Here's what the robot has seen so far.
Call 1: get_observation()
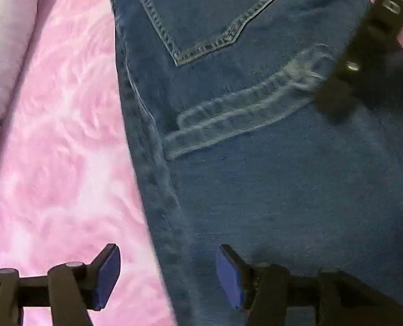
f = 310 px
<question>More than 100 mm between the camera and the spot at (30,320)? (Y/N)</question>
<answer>Y</answer>
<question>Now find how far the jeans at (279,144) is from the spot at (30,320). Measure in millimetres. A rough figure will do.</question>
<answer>314 mm</answer>
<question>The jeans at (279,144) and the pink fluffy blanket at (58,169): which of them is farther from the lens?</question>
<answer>the pink fluffy blanket</answer>
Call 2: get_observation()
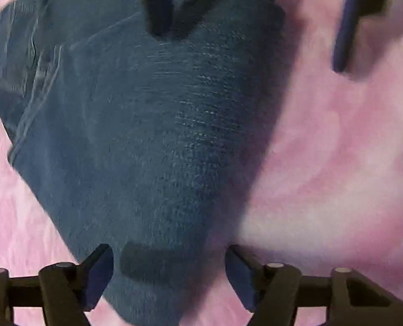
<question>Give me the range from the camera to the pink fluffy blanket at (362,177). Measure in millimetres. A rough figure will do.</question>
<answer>121 mm</answer>
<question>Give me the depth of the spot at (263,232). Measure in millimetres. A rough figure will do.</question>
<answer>148 mm</answer>
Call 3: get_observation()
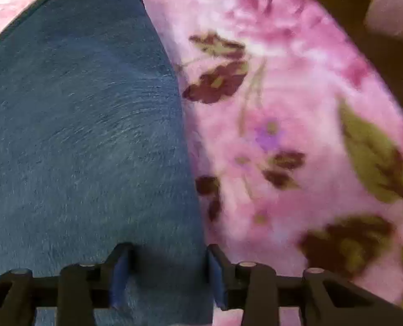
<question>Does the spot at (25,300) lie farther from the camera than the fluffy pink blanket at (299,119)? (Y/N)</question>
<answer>N</answer>
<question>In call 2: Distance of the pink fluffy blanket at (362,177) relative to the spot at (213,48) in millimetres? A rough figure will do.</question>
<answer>94 mm</answer>
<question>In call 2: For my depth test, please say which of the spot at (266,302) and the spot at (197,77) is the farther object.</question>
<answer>the spot at (197,77)</answer>
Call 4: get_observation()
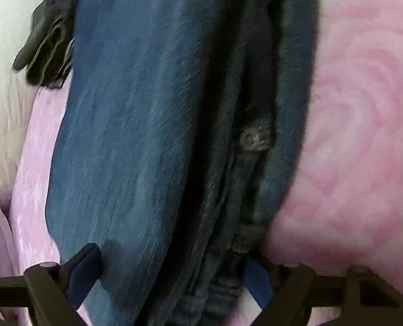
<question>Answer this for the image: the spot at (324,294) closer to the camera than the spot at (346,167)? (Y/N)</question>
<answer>Y</answer>
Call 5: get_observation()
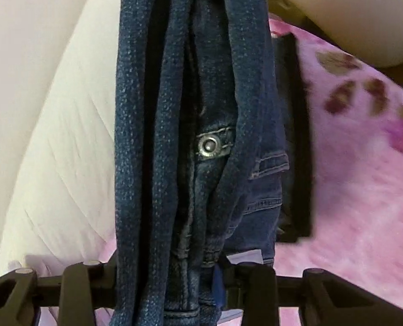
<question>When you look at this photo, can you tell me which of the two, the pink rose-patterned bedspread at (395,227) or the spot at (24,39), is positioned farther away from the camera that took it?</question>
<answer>the spot at (24,39)</answer>
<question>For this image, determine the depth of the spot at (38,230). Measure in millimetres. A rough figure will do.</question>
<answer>746 mm</answer>
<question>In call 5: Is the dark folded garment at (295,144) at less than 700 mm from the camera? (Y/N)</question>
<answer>Y</answer>
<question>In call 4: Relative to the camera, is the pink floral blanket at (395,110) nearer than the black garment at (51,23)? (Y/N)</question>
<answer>Y</answer>
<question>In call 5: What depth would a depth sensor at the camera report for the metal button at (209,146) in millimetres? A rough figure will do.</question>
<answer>104 mm</answer>
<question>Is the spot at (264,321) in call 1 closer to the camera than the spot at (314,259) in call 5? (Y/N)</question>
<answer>Y</answer>
